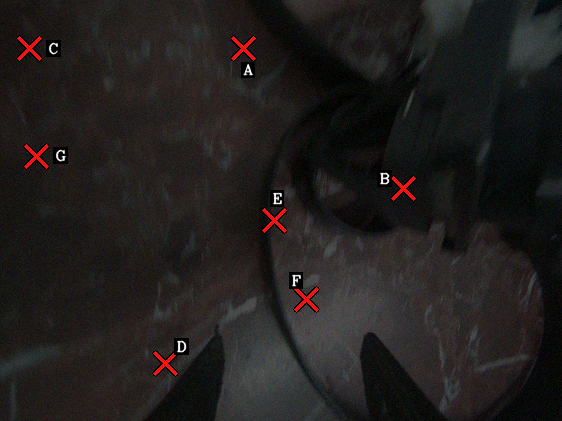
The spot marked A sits 18.1cm from the camera.
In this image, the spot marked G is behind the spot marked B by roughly 6.2cm.
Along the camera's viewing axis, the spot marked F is 18.5cm out.
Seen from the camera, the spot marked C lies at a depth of 14.8cm.
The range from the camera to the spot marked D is 15.9cm.
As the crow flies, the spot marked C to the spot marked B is 22.1cm.
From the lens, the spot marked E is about 18.1cm away.
